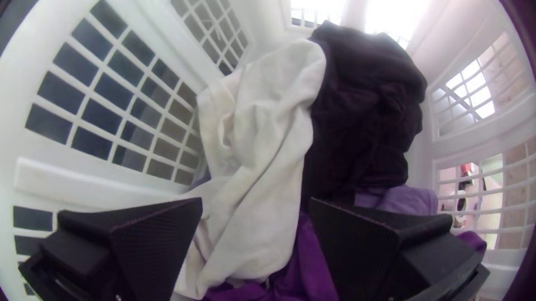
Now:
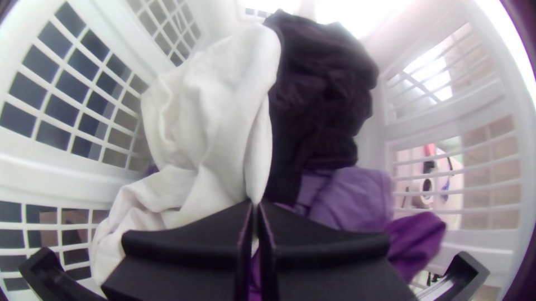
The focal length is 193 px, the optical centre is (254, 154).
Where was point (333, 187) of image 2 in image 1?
[384, 206]
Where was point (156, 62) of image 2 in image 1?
[205, 71]
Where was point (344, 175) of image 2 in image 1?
[396, 194]
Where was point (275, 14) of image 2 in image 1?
[322, 26]
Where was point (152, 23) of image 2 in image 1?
[199, 29]
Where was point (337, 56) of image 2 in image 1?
[389, 69]
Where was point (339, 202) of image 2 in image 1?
hidden
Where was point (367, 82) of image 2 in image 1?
[417, 96]
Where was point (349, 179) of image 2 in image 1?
[400, 198]
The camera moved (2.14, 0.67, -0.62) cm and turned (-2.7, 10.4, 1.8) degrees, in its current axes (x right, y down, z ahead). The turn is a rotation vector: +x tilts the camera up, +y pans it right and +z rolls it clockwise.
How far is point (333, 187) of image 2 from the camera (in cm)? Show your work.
In image 1: (384, 206)
Lens distortion: too large to triangulate
Depth by eye ≈ 18.9 cm
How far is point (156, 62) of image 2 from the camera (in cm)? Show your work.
In image 1: (205, 71)
Lens distortion: too large to triangulate
Depth by eye ≈ 18.5 cm
